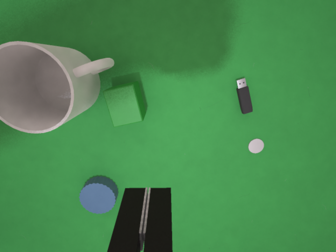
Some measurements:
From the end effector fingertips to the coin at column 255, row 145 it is 26.2 cm.
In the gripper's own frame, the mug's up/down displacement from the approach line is 1.5 cm up.
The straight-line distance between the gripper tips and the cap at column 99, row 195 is 25.1 cm.
